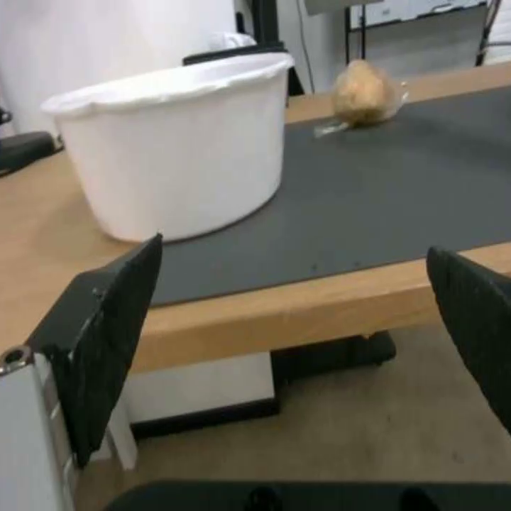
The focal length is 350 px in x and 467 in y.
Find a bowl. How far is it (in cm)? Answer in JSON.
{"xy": [174, 149], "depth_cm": 24.8}
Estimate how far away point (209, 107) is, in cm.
24.2
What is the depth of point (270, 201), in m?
0.328
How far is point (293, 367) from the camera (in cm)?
127.0
